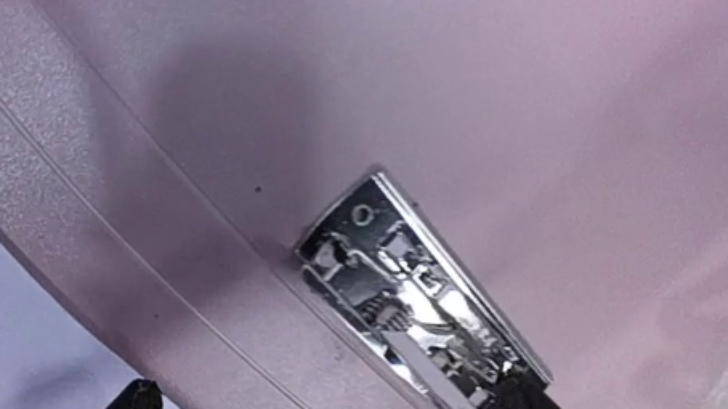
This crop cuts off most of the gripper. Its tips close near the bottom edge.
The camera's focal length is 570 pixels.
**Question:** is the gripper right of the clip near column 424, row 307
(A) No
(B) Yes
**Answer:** A

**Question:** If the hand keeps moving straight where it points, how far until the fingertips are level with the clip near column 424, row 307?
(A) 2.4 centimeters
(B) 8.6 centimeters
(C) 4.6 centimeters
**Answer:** C

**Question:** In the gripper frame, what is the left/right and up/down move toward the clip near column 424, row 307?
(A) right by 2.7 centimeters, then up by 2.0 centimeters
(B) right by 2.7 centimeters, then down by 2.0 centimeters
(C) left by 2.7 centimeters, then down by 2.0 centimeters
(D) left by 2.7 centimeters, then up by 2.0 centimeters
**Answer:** B

